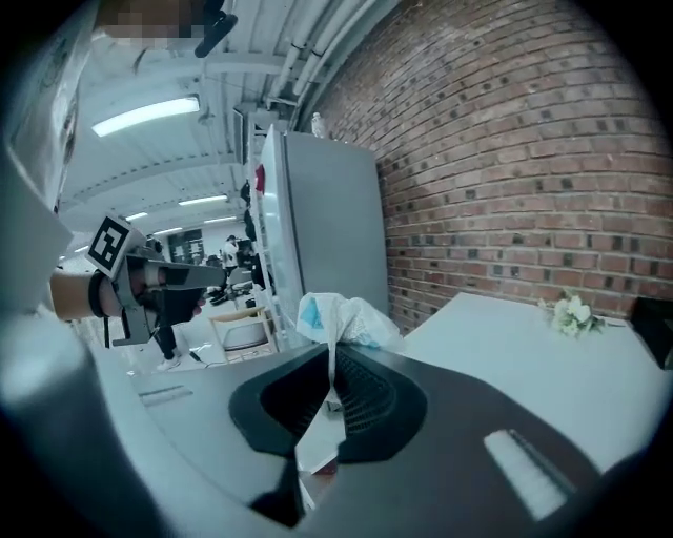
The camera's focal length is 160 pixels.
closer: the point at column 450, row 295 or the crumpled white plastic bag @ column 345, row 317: The crumpled white plastic bag @ column 345, row 317.
